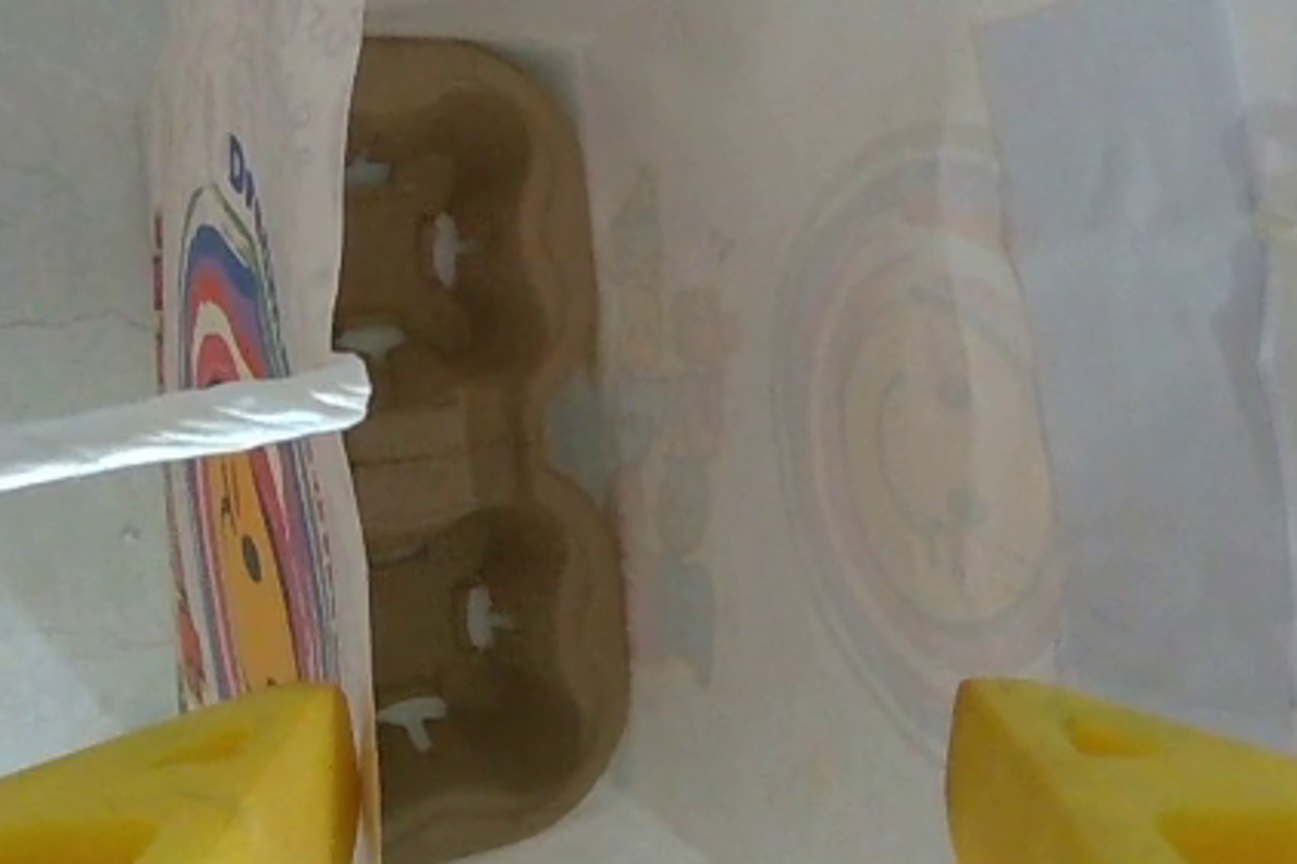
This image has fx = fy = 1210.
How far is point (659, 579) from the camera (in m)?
0.324
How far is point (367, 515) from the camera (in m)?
0.317
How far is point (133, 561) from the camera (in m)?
0.328
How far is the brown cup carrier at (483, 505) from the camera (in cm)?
32.4
